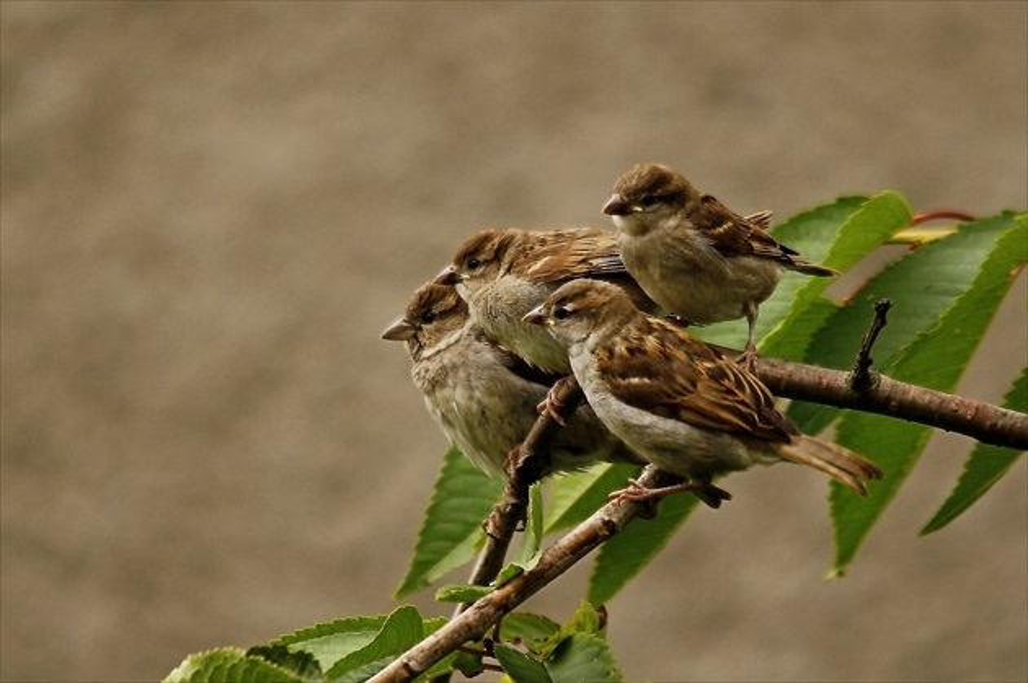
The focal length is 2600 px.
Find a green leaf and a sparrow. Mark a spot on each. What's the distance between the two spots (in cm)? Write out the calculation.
Green leaf: pixel (906, 308), depth ≈ 93.2 cm
Sparrow: pixel (679, 395), depth ≈ 98.6 cm
Gap in the image plane ≈ 8.4 cm
Depth gap = 98.6 − 93.2 = 5.4 cm
Straight-line distance = √(gap in the image plane² + depth gap²) = √(8.4² + 5.4²) = 10.0 cm
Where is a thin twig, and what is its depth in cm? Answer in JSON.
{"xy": [522, 484], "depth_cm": 92.5}
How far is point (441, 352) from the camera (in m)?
1.326
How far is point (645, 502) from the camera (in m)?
0.874
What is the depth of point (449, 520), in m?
0.998
